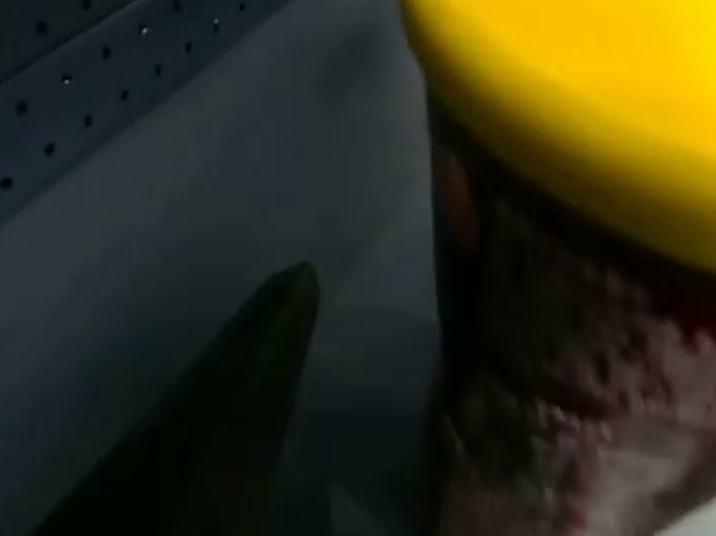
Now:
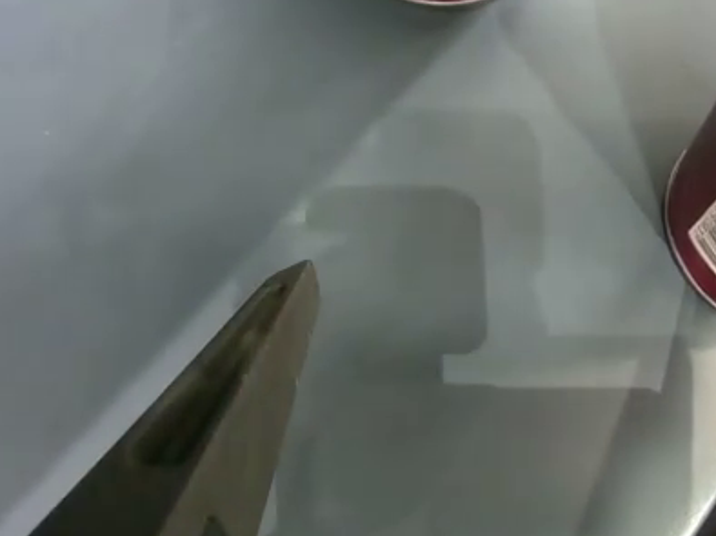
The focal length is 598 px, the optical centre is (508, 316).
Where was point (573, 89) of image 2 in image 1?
[351, 429]
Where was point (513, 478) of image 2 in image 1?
out of view
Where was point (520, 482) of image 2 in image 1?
out of view
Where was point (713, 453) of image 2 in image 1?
out of view
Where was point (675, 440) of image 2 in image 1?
out of view
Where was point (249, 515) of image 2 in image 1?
on the gripper
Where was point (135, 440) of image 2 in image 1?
on the gripper
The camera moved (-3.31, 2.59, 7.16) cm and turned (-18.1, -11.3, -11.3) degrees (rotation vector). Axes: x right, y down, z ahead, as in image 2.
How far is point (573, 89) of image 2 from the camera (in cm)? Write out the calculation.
In image 1: (351, 429)
Lens distortion: small
Corrected for the turn = (351, 429) rotated by (18.1, 11.3, 11.3) degrees = (473, 218)
Parallax in y = 218 - 89 = 129 px
Pixels from centre = 218 - 316 = -98 px
Depth = (focal length × move down - pixels from centre × move ahead) / parallax = (598 × 2.59 - (-98) × 7.16) / 129 = (1548.82 - (-701.68)) / 129 = 2250.5 / 129 = 17.4 cm
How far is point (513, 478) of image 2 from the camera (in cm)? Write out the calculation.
In image 1: out of view, so can't triangulate
Estimated depth ≈ 14.3 cm
